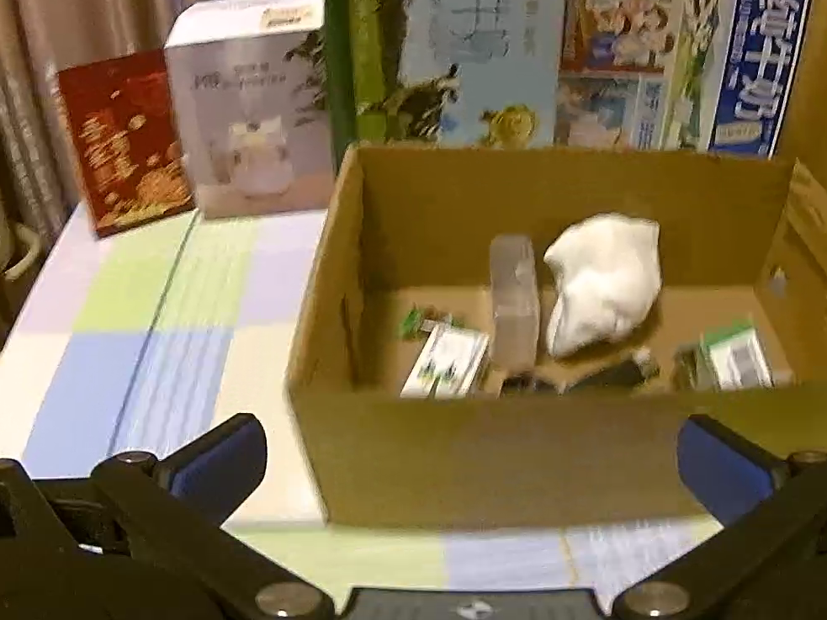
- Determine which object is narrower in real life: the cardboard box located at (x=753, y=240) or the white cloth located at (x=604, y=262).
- The white cloth.
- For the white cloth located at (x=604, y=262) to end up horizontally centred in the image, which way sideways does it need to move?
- Left.
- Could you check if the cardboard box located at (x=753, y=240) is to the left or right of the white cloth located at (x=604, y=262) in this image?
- Right.
